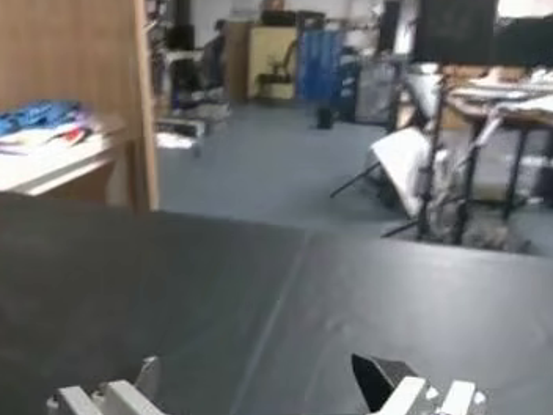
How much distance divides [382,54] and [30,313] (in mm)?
2904

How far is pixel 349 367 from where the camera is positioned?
1.346 feet

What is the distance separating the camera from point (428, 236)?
249.6cm

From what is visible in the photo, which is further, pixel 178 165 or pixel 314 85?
pixel 314 85

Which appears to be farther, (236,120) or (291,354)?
(236,120)

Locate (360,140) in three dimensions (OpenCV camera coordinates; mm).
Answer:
(818, -651, 5282)

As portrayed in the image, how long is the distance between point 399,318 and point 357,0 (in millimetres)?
7019

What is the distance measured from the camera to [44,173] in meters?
0.977

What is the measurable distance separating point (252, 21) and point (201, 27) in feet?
2.204

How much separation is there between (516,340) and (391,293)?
0.119m

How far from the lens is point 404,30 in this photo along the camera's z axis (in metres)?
2.885

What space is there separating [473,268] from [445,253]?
0.042 metres

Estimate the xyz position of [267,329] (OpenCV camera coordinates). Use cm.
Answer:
(-0.8, 10.9, 45.6)

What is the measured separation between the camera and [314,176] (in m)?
3.992

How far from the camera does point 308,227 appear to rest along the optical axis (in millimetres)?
3004

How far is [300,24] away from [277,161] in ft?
10.341

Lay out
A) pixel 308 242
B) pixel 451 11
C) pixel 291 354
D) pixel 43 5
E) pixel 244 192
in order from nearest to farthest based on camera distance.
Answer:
pixel 291 354 → pixel 308 242 → pixel 43 5 → pixel 451 11 → pixel 244 192

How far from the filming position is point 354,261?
0.599 meters

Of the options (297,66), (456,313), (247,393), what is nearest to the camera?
(247,393)

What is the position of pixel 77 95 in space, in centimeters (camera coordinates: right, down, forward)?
(-60.7, -34.1, 155.5)

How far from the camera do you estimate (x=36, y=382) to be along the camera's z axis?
36.4cm

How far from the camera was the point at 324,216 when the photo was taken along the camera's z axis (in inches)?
125.58

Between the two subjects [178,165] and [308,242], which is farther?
[178,165]
